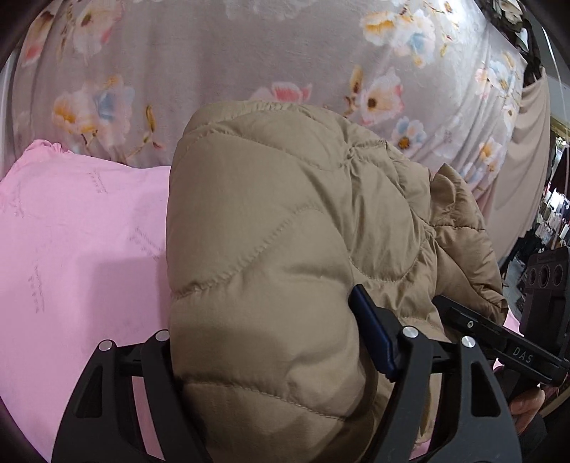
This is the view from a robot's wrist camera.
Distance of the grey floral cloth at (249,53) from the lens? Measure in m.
Close to 0.354 m.

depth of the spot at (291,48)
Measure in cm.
36.2 cm.

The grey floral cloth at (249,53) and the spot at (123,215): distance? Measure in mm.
Estimated: 420 mm.

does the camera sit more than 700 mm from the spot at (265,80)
No.

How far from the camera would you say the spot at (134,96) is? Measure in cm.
The camera is 33.7 cm from the spot at (134,96).

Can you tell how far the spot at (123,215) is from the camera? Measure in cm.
The depth is 33.1 cm.

